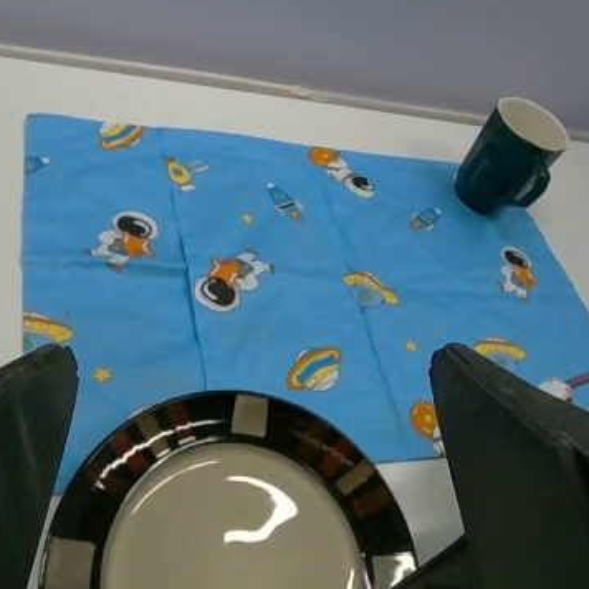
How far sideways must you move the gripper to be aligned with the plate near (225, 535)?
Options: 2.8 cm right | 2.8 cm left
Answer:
2.8 cm left
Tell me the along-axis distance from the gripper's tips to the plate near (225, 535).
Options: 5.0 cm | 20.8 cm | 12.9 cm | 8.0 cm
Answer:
5.0 cm
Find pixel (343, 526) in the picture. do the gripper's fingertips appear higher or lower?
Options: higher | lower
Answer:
higher
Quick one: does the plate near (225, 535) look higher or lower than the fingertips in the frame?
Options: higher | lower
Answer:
lower
